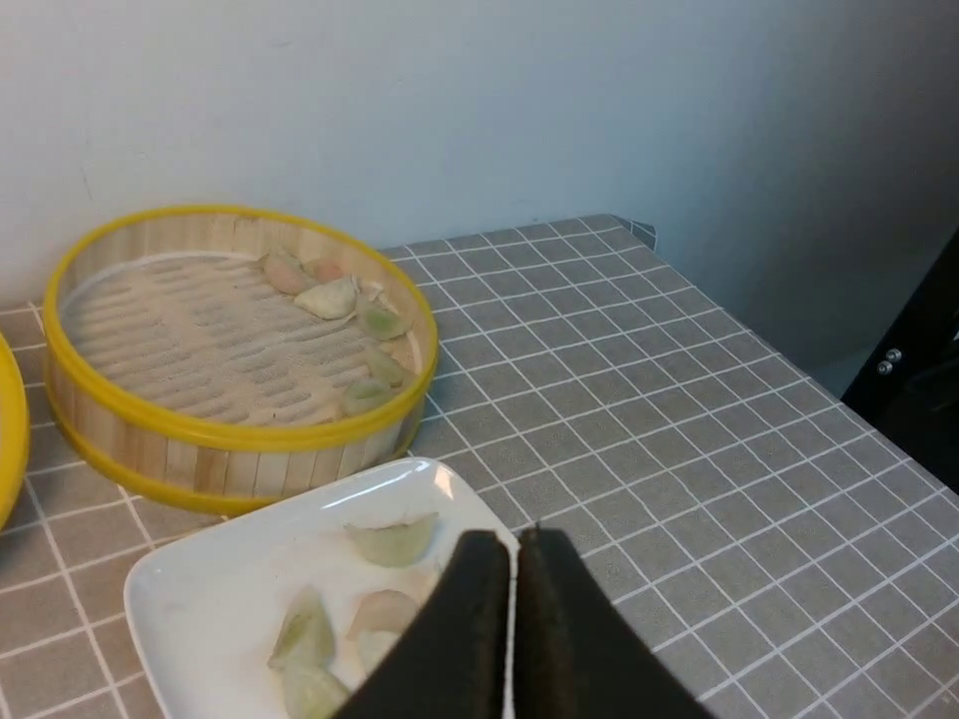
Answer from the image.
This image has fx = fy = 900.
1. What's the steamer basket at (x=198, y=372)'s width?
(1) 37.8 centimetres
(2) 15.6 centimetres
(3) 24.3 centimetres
3
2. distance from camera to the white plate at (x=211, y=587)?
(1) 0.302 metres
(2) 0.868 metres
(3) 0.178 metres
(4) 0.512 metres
4
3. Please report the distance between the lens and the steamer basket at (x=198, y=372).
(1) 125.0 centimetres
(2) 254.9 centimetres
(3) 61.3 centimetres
3
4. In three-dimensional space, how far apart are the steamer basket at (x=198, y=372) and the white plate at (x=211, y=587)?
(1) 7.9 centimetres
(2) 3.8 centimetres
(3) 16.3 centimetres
3
